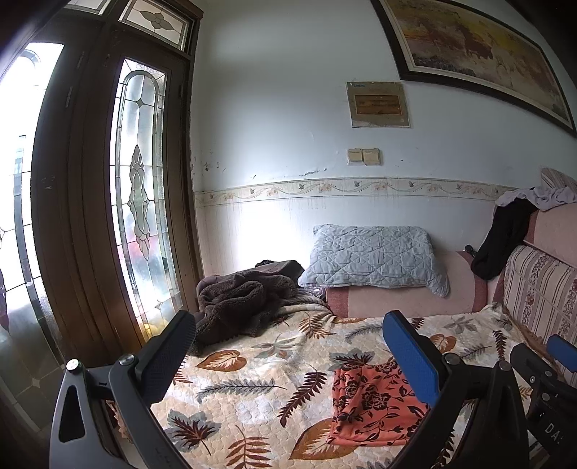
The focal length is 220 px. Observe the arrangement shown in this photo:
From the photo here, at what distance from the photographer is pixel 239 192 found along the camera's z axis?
4.287ft

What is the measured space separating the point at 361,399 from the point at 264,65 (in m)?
1.658

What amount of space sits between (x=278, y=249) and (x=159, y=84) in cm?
128.9

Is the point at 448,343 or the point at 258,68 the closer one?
the point at 448,343

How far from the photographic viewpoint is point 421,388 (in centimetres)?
6.6

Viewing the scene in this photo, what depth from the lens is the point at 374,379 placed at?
47.1 cm

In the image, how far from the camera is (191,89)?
1161 millimetres

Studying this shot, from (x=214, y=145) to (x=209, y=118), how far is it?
20.9cm

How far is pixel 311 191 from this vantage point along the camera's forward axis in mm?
1176

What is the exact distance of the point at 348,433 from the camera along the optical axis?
31.3cm

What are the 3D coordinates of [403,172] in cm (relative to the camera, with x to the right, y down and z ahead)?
(61.0, -39.6, 100.4)

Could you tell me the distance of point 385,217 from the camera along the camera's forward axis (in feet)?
3.550

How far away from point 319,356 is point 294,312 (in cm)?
28.0

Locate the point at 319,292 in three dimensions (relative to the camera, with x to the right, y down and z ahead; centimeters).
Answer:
(15.1, 20.8, 102.2)

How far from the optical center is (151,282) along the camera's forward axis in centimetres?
102.4

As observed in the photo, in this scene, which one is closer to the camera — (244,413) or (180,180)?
(244,413)
